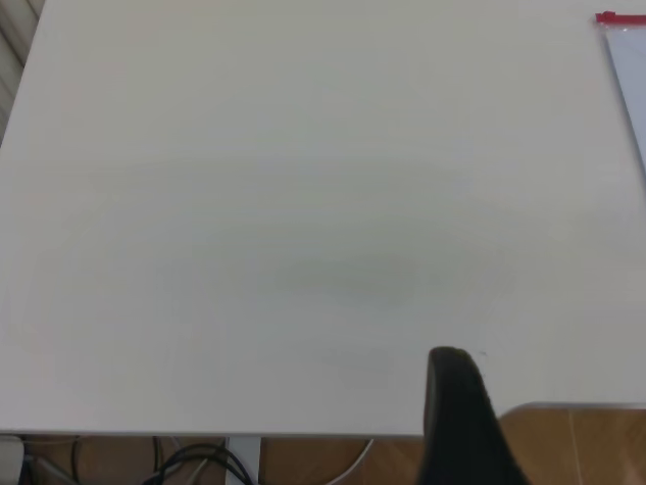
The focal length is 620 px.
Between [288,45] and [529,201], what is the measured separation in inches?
10.69

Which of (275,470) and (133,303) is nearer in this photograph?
(133,303)

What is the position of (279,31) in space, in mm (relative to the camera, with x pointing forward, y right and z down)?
(616, -43, -206)

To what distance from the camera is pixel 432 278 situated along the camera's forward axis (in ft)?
1.624

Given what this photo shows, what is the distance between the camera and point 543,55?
0.592 metres

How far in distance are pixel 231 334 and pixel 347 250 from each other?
0.114 meters

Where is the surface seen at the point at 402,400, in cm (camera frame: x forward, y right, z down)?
(45.3, 5.8, 11.5)

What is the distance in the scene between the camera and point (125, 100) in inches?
22.95

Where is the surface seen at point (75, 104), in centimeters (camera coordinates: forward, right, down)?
(58.3, -22.7, -12.7)

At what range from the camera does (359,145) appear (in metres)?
0.554

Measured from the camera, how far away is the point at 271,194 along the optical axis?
1.752 ft

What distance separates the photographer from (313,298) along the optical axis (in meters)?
0.491

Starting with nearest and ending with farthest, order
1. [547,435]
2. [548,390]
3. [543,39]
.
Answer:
[548,390] → [543,39] → [547,435]

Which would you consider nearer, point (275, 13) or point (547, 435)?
point (275, 13)

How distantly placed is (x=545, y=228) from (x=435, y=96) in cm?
15.9

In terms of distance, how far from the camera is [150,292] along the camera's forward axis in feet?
1.629

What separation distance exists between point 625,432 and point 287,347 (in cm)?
98.0

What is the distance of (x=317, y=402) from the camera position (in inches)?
17.87

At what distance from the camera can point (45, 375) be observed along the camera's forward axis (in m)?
0.469

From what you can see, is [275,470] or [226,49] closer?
[226,49]

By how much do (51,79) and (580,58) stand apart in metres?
0.495

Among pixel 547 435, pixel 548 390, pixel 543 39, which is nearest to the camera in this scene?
pixel 548 390

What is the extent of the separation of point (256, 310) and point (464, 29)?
0.344 meters
